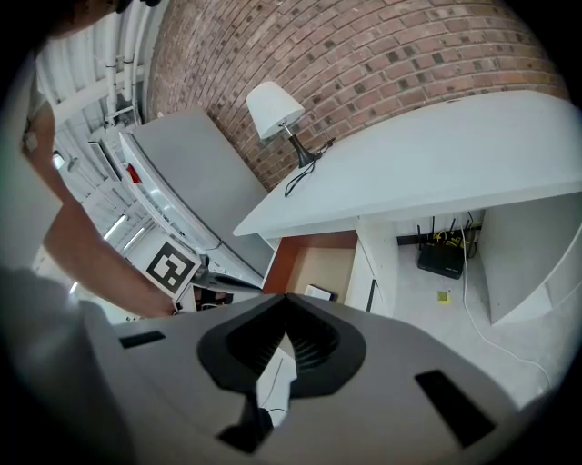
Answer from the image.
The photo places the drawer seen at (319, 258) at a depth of 463 mm.
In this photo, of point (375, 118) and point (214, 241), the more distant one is point (214, 241).
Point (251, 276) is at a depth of 827 mm.
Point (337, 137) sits 588 mm from the camera.
